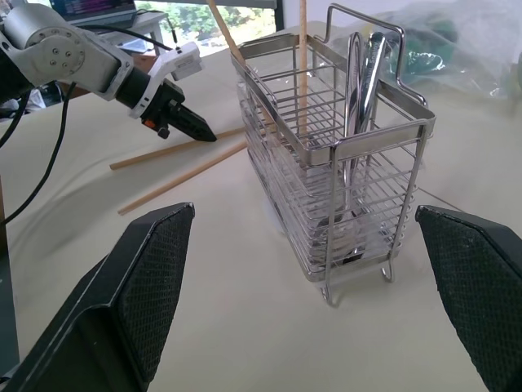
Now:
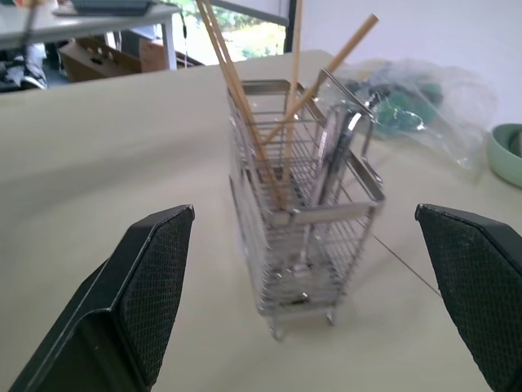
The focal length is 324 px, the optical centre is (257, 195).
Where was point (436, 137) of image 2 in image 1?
[461, 73]
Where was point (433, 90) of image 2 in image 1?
[445, 28]
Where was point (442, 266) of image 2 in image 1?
on the gripper
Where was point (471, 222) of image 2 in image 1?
on the gripper
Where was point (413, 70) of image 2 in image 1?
[419, 14]
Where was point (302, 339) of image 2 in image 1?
[361, 299]
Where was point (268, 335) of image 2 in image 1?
[324, 301]
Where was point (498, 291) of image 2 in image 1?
on the gripper
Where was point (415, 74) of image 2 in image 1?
[422, 17]
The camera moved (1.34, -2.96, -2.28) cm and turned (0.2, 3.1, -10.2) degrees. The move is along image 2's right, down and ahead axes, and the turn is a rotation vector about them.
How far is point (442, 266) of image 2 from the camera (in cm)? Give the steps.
In image 1: it moves with the camera, so can't triangulate
Depth ≈ 8.8 cm
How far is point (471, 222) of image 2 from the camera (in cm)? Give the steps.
In image 1: it moves with the camera, so can't triangulate
Depth ≈ 7.8 cm
